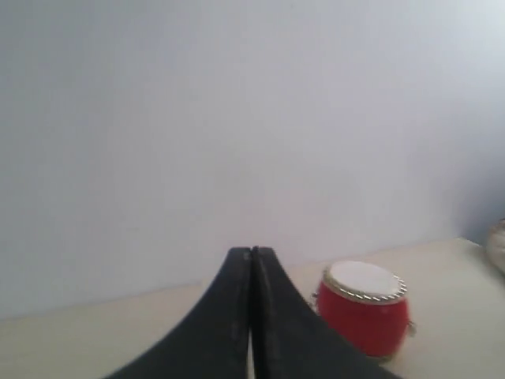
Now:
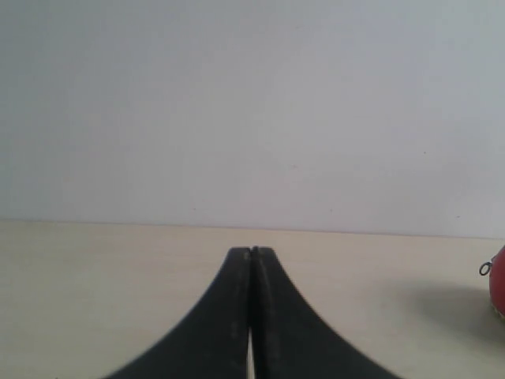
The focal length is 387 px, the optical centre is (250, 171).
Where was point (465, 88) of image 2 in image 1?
[278, 141]
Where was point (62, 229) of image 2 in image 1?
out of view
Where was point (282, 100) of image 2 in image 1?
[116, 168]
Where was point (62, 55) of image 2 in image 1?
out of view
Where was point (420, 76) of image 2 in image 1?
[241, 135]
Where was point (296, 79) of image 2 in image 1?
[127, 146]
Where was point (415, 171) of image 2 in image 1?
[250, 215]
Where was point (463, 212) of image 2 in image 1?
[294, 243]
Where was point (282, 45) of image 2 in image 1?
[107, 116]
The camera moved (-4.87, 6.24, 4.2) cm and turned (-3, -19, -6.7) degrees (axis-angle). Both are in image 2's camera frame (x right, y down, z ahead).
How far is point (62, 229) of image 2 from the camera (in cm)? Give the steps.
In image 1: out of view, so can't triangulate
Depth ~ 65.1 cm
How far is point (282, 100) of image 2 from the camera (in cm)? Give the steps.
In image 1: (116, 168)
Lens distortion: small
Corrected for the turn = (116, 168) rotated by (3, 19, 6.7) degrees = (251, 141)
Shift in y = 141 - 100 = 41 px
Pixels from centre = 141 - 171 = -30 px
Depth = (focal length * move down - pixels from centre * move ahead) / shift = (387 * 6.24 - (-30) * 4.2) / 41 = (2414.88 - (-126)) / 41 = 2540.88 / 41 = 62.0 cm
